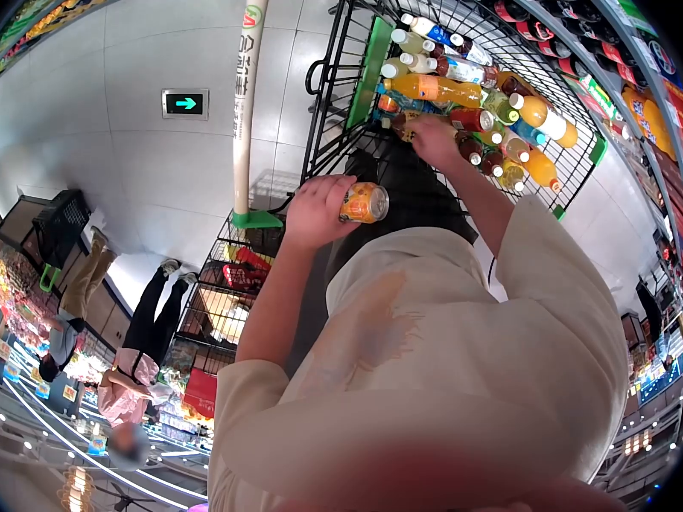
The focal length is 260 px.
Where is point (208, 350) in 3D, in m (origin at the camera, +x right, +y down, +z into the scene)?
(-0.876, 0.629, 1.490)

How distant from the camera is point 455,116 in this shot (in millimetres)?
579

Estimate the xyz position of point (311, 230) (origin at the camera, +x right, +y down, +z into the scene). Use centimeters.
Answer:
(-4.7, -4.0, 40.8)

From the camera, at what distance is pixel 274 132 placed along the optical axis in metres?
1.211

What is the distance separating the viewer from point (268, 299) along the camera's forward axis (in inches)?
15.94

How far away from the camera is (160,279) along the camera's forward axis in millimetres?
1913

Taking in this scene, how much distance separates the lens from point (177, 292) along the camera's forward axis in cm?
200.3

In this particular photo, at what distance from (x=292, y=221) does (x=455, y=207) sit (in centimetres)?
38.7

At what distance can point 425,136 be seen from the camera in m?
0.500

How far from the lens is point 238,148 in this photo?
0.326 meters

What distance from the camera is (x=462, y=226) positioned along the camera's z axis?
557 millimetres

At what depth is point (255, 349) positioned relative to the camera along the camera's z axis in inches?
15.38

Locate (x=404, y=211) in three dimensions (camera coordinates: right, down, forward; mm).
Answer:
(147, -104, 597)

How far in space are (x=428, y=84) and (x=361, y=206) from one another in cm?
41.2
